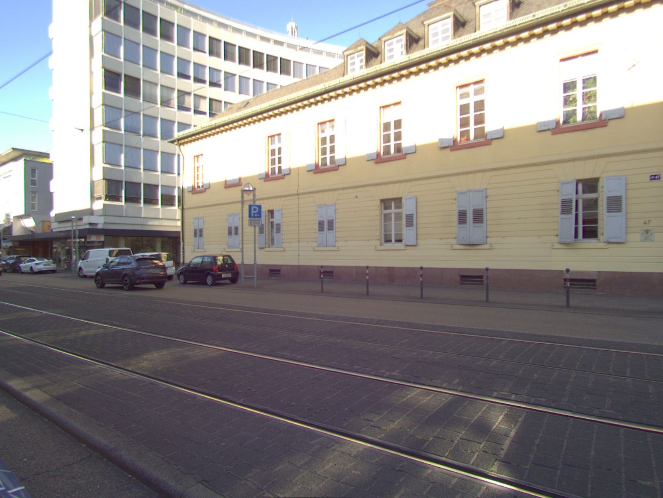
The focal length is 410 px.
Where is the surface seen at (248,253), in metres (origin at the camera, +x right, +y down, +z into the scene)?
(-4.81, 0.26, 23.61)

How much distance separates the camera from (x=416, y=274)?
56.9 ft

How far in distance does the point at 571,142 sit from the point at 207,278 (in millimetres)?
15458

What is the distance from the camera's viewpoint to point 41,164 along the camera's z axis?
49.3 meters

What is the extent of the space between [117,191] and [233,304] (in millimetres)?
30844

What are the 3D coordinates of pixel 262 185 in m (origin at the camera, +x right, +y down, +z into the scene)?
(-3.86, -3.44, 22.88)

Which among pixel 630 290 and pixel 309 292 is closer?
pixel 630 290

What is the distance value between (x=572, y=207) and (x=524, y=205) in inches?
57.9

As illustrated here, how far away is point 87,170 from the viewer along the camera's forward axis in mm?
36680

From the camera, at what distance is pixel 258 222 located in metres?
18.1

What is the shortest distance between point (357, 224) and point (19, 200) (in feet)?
162

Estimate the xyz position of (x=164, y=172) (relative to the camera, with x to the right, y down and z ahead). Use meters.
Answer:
(-16.53, -7.37, 40.18)

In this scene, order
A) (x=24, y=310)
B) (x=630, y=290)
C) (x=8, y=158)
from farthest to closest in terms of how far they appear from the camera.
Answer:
(x=8, y=158)
(x=630, y=290)
(x=24, y=310)

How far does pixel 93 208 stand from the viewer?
36.5 m

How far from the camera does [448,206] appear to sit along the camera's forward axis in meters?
16.5

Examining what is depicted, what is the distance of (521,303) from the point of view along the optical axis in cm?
1167

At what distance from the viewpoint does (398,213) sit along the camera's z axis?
18.5 meters

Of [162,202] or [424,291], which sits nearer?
[424,291]

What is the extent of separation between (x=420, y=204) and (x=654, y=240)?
757 cm

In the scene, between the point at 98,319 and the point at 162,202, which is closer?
the point at 98,319

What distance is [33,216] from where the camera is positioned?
4820 cm

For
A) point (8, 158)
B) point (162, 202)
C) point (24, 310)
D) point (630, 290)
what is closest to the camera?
point (24, 310)

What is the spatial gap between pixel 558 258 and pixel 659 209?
2.98 metres
